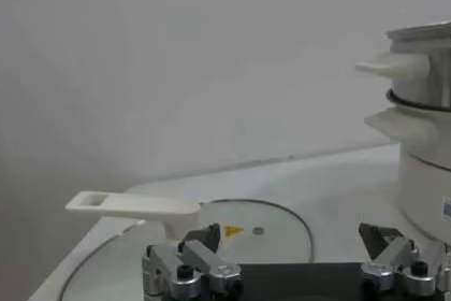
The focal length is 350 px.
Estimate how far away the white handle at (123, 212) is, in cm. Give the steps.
True size ≈ 14.0 cm
Opposite edges: (67, 206), (197, 221)
Apparent size = √((197 − 67)² + (221 − 206)²) = 131 px
Distance = focal length × true size / apparent size = 350 × 14.0 / 131 = 37.4 cm
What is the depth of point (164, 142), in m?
0.696
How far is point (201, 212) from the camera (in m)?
0.530
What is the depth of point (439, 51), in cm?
29.6
